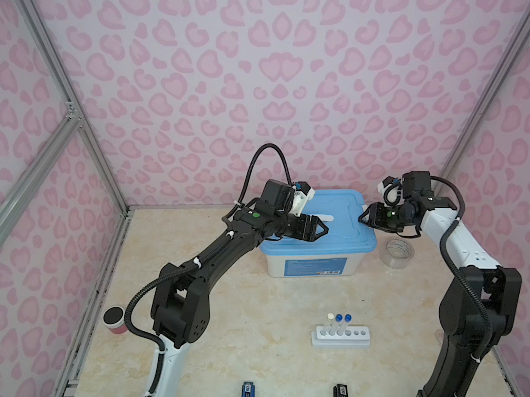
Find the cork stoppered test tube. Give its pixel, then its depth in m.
(330, 316), 0.769 m
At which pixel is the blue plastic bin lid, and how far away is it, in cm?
(340, 210), 96.6 cm
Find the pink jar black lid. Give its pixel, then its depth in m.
(113, 318), 0.885 m
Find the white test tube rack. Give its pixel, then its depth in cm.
(353, 336), 85.8 cm
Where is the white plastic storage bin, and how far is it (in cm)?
(279, 265), 96.9 cm
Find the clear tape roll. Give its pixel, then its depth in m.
(397, 254), 1.081 m
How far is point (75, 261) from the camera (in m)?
0.99
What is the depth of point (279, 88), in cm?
93.4
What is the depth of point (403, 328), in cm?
92.2
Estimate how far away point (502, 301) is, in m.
0.52
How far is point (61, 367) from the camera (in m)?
0.90
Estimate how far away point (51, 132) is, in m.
0.86
